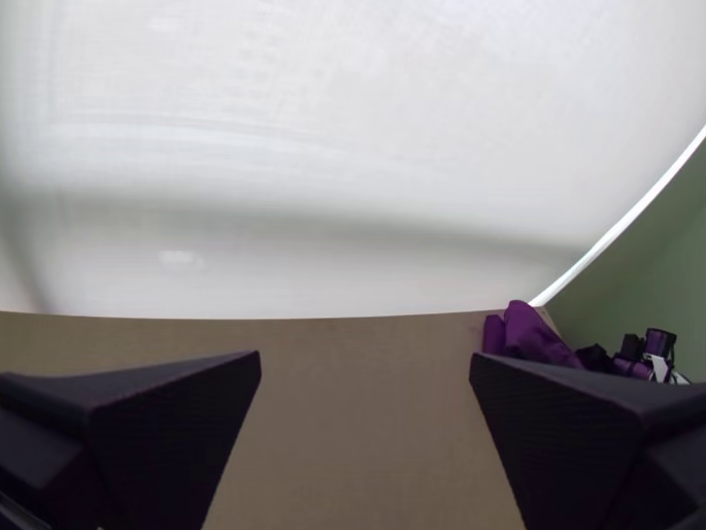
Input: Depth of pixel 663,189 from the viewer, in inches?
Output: 28.3 in
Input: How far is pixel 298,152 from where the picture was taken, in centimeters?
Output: 39.1 cm
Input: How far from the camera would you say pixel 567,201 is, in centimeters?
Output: 65.8 cm
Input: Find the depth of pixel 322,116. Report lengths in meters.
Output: 0.362 m
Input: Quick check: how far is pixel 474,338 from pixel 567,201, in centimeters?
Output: 36.2 cm
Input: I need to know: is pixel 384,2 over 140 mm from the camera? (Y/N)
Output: Y
